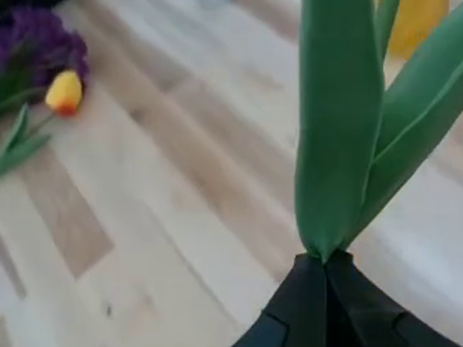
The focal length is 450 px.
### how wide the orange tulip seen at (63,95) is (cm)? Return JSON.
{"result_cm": 3.8}

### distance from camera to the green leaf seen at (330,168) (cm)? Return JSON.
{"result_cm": 10.5}

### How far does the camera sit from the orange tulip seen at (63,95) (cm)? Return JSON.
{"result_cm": 50.3}

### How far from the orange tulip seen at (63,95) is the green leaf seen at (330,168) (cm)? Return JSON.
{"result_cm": 48.6}

